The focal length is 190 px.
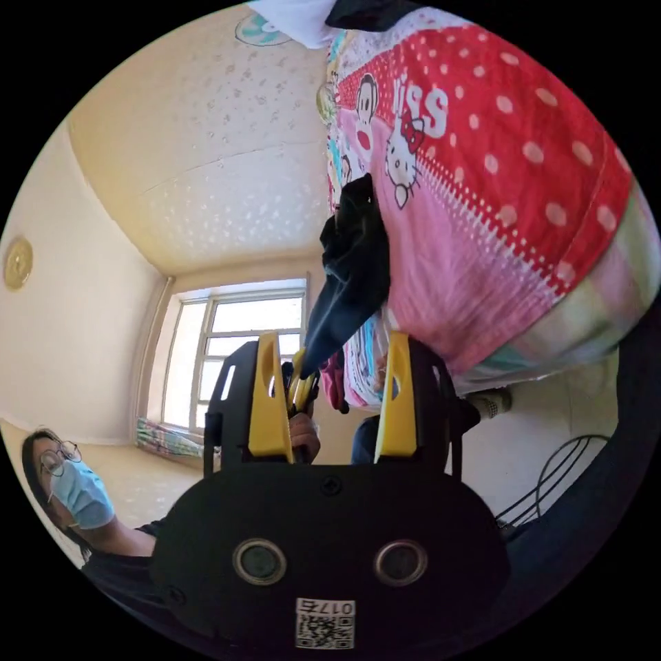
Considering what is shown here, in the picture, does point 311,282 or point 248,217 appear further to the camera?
point 311,282

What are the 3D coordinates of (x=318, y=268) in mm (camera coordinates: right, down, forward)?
(-133, -777, 2144)

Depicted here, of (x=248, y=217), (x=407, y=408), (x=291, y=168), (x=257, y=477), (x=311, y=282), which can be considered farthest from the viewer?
(x=311, y=282)

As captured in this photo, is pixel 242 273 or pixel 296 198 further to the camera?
pixel 242 273

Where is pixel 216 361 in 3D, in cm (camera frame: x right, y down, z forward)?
(-131.9, 29.7, 200.3)

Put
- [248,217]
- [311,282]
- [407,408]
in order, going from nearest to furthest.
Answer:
[407,408], [248,217], [311,282]

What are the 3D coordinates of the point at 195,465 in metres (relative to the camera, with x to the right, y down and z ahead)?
(-1.398, 1.349, 1.424)

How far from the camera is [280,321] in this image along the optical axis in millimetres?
2201

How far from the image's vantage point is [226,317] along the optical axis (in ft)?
7.355

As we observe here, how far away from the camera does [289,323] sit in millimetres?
2195

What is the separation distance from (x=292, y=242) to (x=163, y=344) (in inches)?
82.33

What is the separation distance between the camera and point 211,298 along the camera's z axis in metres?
2.271

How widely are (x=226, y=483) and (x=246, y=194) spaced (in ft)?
6.634

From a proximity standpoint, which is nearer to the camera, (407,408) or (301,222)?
(407,408)

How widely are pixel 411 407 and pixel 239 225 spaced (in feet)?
7.317

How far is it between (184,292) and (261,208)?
1580mm

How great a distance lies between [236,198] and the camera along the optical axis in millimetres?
1399

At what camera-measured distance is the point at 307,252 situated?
7.053ft

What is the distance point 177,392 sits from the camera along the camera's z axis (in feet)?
5.999

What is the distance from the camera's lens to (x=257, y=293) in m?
2.301

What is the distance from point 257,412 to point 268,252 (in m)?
2.381

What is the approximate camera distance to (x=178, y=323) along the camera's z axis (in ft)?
7.113

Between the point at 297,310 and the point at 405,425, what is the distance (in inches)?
89.24
